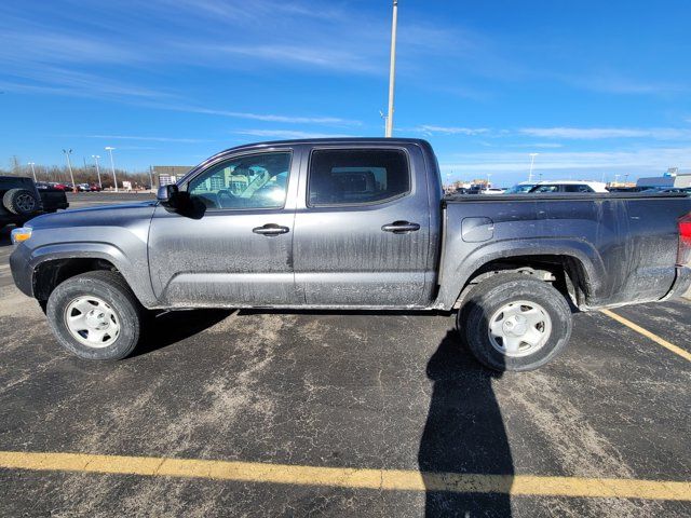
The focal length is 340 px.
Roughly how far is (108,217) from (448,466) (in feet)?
11.1

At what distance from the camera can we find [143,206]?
10.5 feet

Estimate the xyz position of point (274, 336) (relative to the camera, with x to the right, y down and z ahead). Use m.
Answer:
(-0.78, 0.85, 3.79)

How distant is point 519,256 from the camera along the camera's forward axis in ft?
9.68

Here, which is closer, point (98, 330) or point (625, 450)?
point (625, 450)

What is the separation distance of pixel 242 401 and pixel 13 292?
520 cm

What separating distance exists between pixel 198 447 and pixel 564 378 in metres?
2.94

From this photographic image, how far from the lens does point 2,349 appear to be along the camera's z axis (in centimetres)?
352

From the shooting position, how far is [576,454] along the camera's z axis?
2154mm

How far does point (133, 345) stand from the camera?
323cm

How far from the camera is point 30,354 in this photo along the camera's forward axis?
341cm

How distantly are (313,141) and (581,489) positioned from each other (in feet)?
10.2

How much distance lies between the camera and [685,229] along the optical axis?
2838 mm

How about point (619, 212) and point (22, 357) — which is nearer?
point (619, 212)

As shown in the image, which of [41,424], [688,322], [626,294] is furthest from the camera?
[688,322]

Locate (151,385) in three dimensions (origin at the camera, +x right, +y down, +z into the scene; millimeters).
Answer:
(-1621, 1061, 2885)

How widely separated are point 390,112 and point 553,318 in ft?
39.4

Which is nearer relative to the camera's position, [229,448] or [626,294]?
[229,448]

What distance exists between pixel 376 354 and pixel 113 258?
2.57 meters

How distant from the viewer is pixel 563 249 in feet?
9.16

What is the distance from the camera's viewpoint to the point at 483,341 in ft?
9.84

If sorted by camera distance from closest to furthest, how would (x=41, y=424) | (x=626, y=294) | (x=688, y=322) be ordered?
1. (x=41, y=424)
2. (x=626, y=294)
3. (x=688, y=322)

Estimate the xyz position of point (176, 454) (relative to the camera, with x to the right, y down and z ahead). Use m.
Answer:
(-1.06, 1.23, 2.16)
